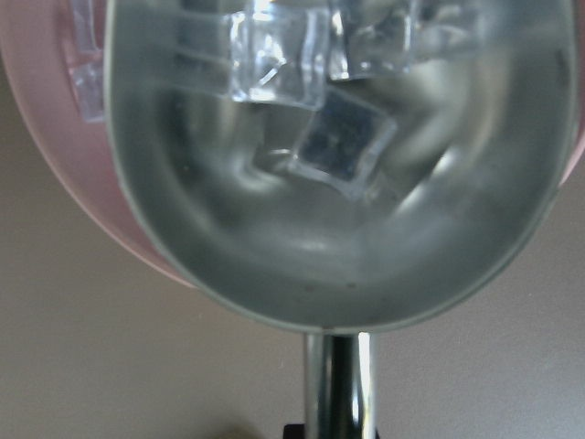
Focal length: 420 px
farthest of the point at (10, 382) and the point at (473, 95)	point at (10, 382)
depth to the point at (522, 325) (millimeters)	251
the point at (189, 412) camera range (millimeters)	242
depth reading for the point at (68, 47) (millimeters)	147
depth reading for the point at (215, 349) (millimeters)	239
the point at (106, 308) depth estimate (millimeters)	232
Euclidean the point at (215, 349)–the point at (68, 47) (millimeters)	166
